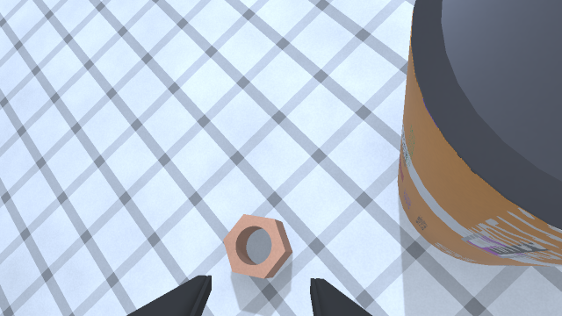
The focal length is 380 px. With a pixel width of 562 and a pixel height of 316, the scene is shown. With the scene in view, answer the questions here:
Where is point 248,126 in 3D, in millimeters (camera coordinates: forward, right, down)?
(198, -17, -16)

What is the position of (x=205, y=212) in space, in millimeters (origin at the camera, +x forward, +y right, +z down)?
(192, -38, 28)

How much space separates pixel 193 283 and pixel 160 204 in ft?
0.305

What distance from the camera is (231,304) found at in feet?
0.578

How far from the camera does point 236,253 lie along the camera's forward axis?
0.168 metres

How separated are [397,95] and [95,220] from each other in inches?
6.80

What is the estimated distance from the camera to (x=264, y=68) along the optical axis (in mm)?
205

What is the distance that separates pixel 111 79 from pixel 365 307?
0.192 m

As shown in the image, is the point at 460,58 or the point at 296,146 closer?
the point at 460,58

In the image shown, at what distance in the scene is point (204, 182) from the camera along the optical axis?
0.196 metres

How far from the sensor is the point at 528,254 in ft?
0.244

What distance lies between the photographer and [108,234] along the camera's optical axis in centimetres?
20.4

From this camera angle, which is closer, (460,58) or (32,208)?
(460,58)

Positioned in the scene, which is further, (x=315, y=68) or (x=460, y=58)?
(x=315, y=68)

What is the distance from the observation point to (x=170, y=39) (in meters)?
0.227

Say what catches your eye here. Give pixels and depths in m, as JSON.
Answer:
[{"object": "can", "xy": [485, 130], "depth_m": 0.051}, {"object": "nut", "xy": [240, 247], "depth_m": 0.174}]

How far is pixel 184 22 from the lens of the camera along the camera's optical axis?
228mm

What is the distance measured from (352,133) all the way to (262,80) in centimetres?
5.7
